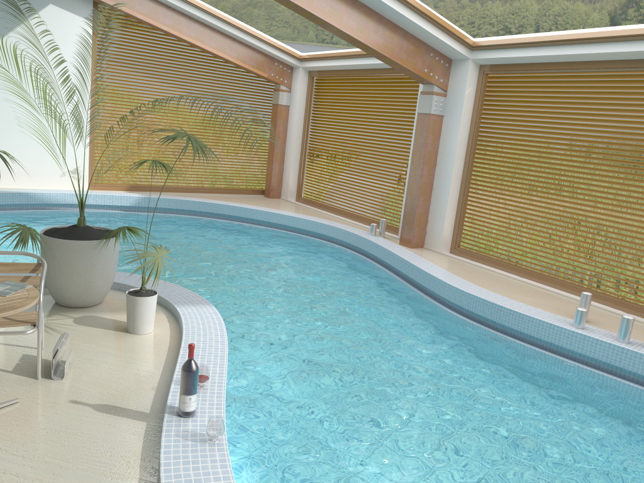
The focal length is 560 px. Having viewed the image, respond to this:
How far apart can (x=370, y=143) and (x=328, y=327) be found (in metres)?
6.19

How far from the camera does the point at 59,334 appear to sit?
172 inches

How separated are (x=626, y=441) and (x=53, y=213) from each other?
372 inches

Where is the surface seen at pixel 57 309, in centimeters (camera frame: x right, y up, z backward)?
(-231, -59, -486)

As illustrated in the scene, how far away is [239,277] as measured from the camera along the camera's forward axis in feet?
24.2

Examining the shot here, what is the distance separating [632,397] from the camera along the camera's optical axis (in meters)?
5.03

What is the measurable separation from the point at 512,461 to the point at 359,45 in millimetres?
6074

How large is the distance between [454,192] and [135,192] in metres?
6.72

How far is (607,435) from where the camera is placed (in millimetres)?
4284

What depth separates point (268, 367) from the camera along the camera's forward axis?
4.79m

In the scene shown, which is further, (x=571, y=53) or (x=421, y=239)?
(x=421, y=239)

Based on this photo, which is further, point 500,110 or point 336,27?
point 500,110

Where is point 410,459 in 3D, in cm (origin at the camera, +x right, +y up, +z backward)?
(59, -143, -367)

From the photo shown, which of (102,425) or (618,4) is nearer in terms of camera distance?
(102,425)

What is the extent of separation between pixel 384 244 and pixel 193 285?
133 inches

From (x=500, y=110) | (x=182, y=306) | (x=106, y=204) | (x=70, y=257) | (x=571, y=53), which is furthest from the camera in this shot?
(x=106, y=204)

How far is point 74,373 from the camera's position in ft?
12.4

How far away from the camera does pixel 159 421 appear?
10.9 ft

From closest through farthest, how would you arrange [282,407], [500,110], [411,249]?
[282,407] → [500,110] → [411,249]

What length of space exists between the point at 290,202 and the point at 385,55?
5.49m

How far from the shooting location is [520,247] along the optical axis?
51.3 ft

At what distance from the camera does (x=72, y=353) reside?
12.8 feet

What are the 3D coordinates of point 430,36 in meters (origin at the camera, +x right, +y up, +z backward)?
(1.57, 2.98, -8.09)
